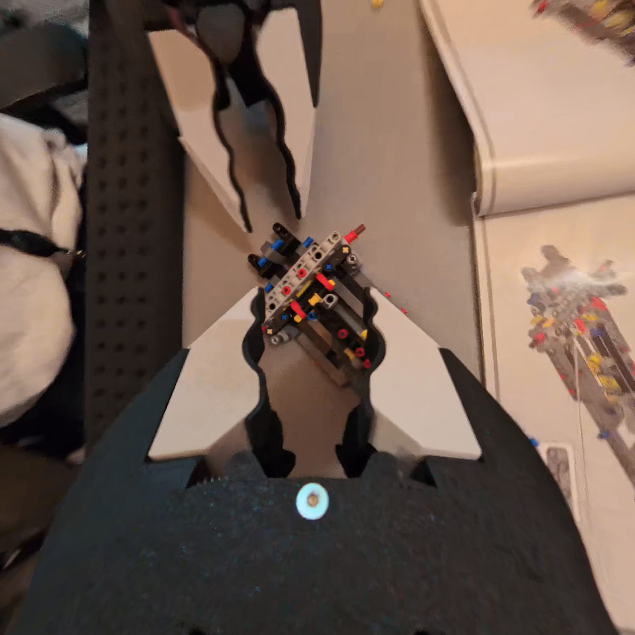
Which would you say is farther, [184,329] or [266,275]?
[184,329]

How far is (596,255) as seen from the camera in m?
0.161

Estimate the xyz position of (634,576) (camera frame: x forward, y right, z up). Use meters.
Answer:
(0.156, 0.186, -0.152)

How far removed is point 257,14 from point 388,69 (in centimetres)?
11.1

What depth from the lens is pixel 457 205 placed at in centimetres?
18.7

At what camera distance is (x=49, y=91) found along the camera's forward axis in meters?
0.326

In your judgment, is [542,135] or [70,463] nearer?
[542,135]

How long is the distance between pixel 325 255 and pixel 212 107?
0.100 meters

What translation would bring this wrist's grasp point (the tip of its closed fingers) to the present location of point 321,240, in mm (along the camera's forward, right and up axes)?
(61, 4, 46)

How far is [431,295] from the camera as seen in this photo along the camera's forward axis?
0.626 ft

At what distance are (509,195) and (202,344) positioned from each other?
18.6 cm

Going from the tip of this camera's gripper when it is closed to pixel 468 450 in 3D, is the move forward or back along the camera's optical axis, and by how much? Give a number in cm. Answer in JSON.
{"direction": "back", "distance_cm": 9.1}

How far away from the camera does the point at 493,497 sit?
5.3 centimetres

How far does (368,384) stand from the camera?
7.9 centimetres

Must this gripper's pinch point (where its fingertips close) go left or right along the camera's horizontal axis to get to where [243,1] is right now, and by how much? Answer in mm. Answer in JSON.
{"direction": "left", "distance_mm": 35}

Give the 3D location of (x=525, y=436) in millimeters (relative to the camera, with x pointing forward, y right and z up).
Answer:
(64, 50, -29)

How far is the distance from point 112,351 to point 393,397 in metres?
0.267

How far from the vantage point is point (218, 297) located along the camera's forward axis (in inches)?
9.37

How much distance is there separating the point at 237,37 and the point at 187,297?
185 millimetres

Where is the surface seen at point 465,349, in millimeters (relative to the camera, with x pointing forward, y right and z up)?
(184, 102, -22)

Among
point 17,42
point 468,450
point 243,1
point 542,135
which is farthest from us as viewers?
point 17,42

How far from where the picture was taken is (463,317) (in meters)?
0.185

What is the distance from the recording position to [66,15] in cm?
125.8

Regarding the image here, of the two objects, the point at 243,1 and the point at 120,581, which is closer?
the point at 120,581

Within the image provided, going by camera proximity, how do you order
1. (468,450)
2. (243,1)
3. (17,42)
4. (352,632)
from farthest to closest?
(17,42) → (243,1) → (468,450) → (352,632)

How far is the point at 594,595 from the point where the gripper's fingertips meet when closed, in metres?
0.133

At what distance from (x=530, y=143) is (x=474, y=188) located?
37mm
